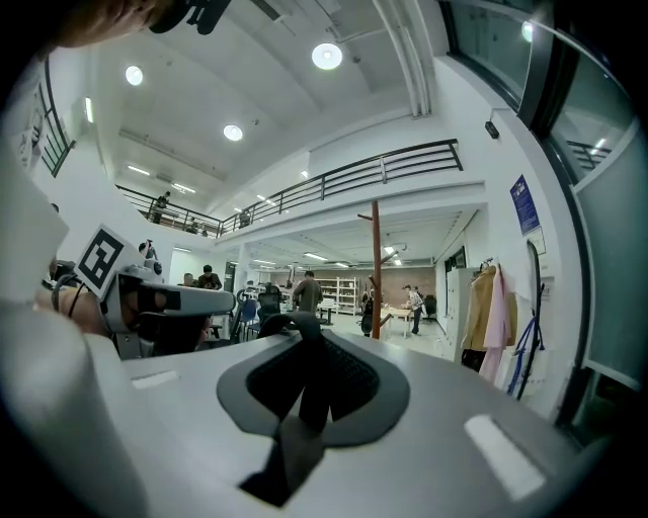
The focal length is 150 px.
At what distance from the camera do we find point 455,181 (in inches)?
62.67

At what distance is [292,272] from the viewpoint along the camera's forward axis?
3.149 meters

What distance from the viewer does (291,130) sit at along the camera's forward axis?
3830mm

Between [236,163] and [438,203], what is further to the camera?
[236,163]

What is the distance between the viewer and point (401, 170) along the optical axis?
2.324 metres

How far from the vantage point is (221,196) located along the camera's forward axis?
6.671 m

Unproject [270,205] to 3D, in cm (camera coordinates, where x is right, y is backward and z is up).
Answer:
(-155.5, -441.4, 154.7)

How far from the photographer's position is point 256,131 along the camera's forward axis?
12.475 ft

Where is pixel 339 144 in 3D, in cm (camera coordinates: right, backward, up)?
(45.2, -335.9, 285.2)

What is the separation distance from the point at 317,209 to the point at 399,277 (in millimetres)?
5530

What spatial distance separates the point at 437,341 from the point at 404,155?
480.0 cm

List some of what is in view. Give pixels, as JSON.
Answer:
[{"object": "strap", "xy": [307, 390]}]

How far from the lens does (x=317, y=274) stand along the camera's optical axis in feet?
21.945

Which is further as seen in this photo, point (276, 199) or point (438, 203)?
point (276, 199)

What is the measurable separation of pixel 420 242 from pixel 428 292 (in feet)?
10.355

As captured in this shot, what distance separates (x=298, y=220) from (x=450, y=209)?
274.4 centimetres

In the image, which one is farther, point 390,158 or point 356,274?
point 356,274

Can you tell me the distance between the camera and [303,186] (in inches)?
149.47
